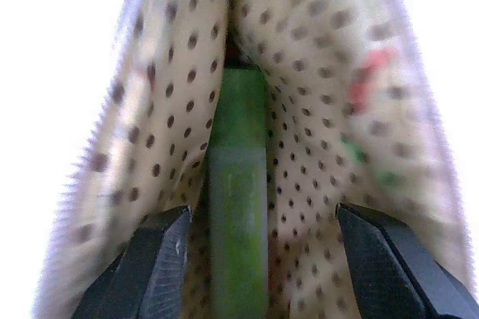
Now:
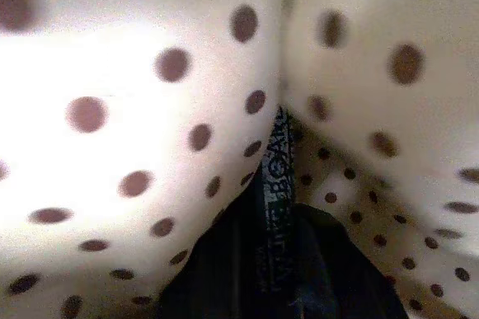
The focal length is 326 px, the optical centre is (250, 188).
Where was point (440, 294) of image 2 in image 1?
[303, 217]
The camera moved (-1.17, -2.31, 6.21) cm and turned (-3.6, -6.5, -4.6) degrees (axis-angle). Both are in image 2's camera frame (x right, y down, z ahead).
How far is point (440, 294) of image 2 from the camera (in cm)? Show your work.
Match in image 1: (303, 217)
Lens distortion: small
Corrected for the turn = (303, 217) rotated by (3.6, 6.5, 4.6) degrees = (340, 203)
Shift in x = 340 − 440 = -100 px
Pixels from centre = 340 − 250 = 90 px
Depth = (focal length × move right − pixels from centre × move ahead) / shift = (326 × (-1.17) − 90 × 6.21) / (-100) = (-381.42 − 558.9) / (-100) = -940.32 / (-100) = 9.4 cm
